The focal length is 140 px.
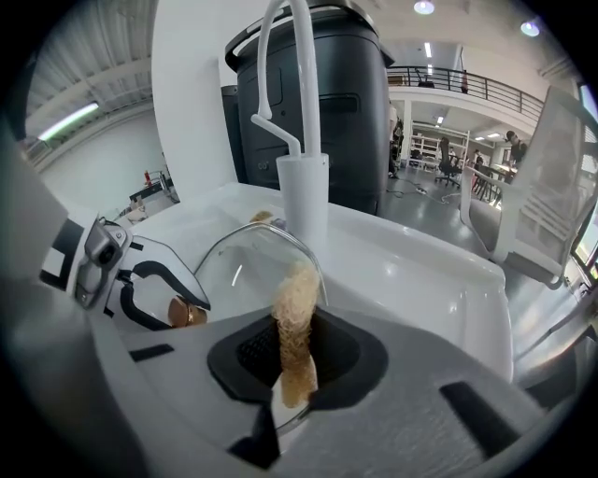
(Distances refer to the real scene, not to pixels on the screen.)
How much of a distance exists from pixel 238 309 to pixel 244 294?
0.117 ft

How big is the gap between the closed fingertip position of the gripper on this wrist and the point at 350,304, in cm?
6.9

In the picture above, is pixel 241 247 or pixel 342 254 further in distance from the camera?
pixel 241 247

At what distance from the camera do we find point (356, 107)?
0.894 feet

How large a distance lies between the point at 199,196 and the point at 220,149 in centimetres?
19.5

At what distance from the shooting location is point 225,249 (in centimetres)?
27.1

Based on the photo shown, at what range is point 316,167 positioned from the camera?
0.415 feet

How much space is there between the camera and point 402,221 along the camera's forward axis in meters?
1.557

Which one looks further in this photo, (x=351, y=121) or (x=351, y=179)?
(x=351, y=179)

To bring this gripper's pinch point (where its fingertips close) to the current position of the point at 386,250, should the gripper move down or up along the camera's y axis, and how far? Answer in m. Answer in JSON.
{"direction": "up", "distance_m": 0.029}

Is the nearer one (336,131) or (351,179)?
(336,131)

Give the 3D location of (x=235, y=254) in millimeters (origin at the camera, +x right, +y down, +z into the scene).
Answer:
(-146, 48, 290)

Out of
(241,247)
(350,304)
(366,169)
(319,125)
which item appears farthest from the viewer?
(366,169)

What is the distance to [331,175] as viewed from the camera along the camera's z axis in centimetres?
39.2

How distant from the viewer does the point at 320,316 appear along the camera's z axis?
0.082 metres

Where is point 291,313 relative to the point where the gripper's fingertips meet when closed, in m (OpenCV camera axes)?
(0.001, -0.007, -0.033)

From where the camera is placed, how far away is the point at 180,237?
1.043 ft

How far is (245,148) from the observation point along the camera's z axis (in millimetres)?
508

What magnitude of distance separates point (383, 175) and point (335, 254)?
0.368 m

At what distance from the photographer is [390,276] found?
0.457 feet

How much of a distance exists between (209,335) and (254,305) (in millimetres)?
259

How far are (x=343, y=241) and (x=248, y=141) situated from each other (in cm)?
54.2

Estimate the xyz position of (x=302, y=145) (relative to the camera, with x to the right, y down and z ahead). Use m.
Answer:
(0.000, -0.261, 0.378)

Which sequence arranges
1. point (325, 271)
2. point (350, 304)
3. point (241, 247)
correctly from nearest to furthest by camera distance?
point (350, 304) → point (325, 271) → point (241, 247)

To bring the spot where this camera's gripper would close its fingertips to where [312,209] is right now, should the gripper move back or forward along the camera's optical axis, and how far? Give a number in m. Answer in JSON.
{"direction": "forward", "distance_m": 0.044}

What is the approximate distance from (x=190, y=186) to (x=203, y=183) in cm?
4.9

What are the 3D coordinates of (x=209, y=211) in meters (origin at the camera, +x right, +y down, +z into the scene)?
(-0.288, -0.066, 0.389)
